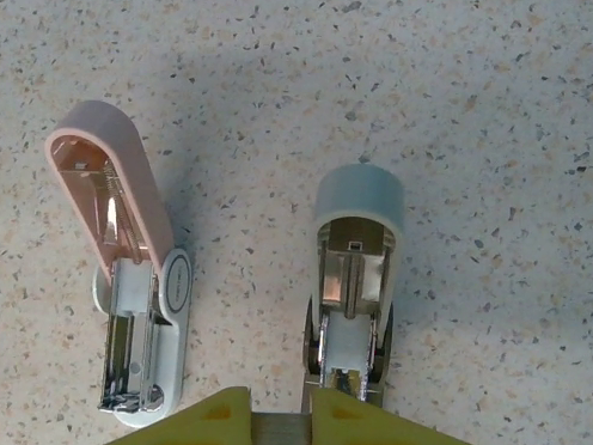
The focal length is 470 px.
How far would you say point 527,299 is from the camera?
16.3 cm

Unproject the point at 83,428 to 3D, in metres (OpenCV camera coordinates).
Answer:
(-0.084, 0.081, 0.176)

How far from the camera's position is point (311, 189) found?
0.178 m

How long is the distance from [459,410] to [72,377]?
0.147 meters

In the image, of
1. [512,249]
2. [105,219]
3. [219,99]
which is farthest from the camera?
[219,99]

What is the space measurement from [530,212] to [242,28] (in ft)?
0.428

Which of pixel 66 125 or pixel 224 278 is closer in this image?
pixel 66 125

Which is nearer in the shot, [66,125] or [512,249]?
[66,125]

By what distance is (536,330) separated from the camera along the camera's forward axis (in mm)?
162

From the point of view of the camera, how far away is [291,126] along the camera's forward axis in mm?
182

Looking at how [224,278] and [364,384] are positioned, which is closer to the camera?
[364,384]

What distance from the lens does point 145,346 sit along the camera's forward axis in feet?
0.511

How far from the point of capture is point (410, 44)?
181 millimetres

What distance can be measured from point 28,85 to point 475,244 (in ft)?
0.641

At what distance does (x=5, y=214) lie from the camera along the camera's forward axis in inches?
7.59

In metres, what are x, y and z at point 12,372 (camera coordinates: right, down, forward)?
(-0.116, 0.061, 0.183)

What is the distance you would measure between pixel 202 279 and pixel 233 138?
0.056 metres

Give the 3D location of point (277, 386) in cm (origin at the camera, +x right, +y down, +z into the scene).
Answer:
(-0.7, 6.0, 16.9)

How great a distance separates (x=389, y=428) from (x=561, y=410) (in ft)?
0.385

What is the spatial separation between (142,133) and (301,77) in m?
0.068

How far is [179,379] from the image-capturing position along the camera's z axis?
0.169 m

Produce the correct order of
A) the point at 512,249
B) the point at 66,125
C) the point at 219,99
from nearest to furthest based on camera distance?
the point at 66,125 < the point at 512,249 < the point at 219,99

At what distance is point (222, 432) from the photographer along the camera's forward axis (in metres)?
0.071
